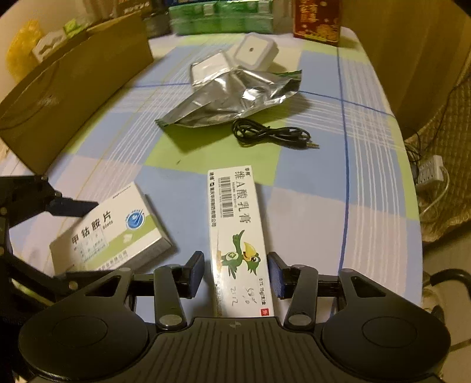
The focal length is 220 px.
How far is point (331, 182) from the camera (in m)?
0.207
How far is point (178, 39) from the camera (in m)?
0.442
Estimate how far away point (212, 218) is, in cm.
15.3
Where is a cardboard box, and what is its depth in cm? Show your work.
Position in the image: (239, 266)
Edges: (210, 246), (263, 240)
Span in the image = sqrt((263 - 210)**2 + (246 - 240)**2) = 53 px
Real span ~ 3.5 cm
Distance from the camera = focal length * real span / span in the image = 220 * 3.5 / 53 = 14.5 cm
